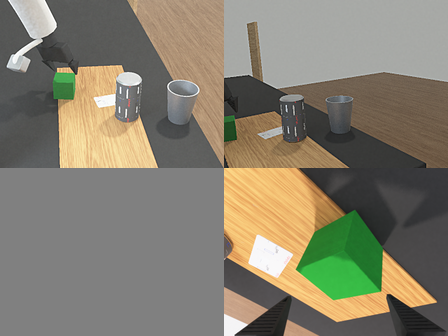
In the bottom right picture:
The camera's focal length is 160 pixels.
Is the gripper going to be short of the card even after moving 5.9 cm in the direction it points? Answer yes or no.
yes

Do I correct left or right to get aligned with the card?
From what I can see, left.

